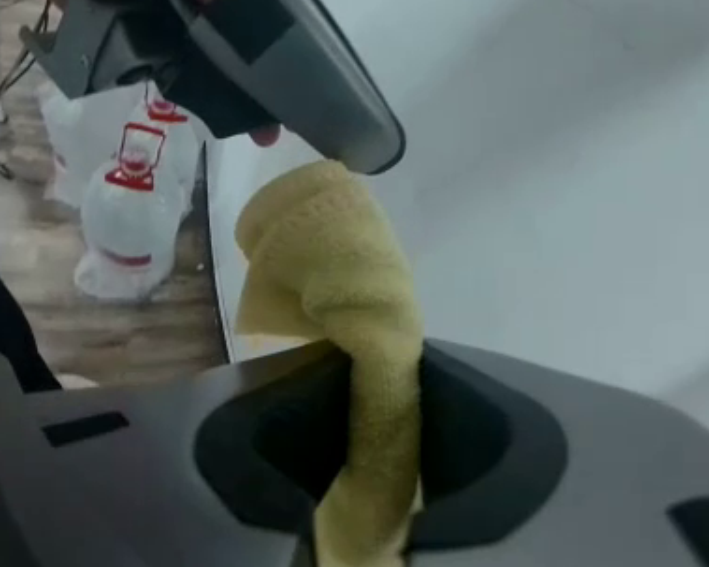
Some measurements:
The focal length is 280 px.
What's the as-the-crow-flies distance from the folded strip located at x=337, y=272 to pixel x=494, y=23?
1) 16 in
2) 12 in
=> 2) 12 in
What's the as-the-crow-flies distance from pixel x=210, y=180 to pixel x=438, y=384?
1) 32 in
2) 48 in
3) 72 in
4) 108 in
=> 2) 48 in
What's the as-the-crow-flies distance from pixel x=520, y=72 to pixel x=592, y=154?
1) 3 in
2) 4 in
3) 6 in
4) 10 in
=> 2) 4 in
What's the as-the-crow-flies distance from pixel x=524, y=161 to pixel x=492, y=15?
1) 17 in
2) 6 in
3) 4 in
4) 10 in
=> 2) 6 in
